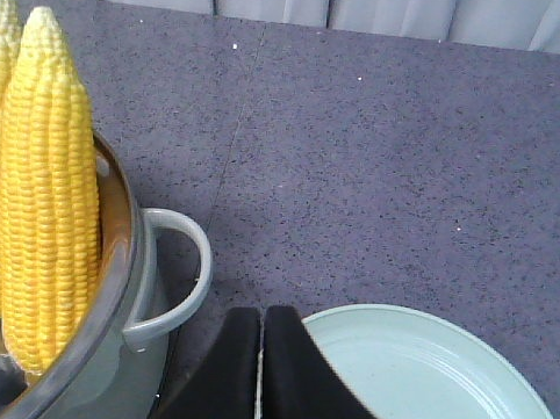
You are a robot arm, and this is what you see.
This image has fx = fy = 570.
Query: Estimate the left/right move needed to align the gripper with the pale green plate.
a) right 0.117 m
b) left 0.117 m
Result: a
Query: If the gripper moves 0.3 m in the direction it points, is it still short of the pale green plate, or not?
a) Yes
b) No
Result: b
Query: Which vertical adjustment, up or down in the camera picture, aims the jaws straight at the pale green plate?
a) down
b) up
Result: a
